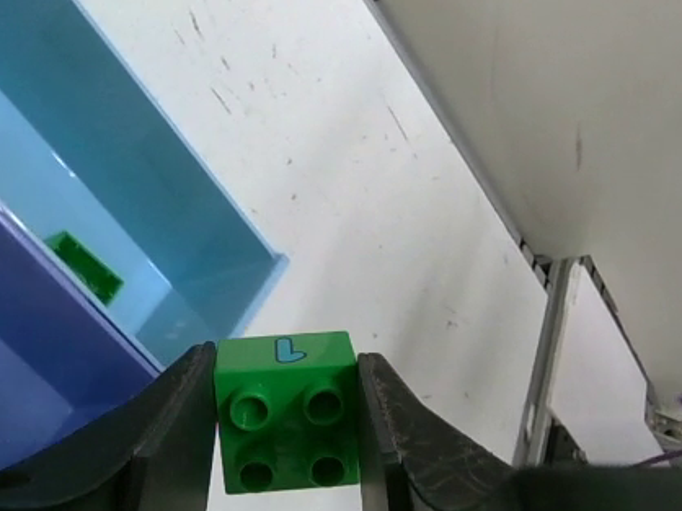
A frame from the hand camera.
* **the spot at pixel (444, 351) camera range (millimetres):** 481
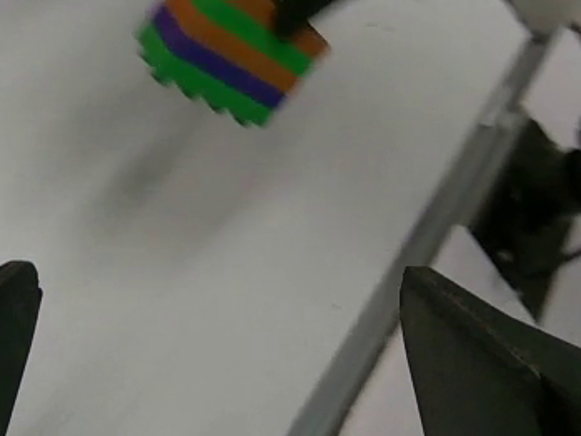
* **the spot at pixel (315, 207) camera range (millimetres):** 488
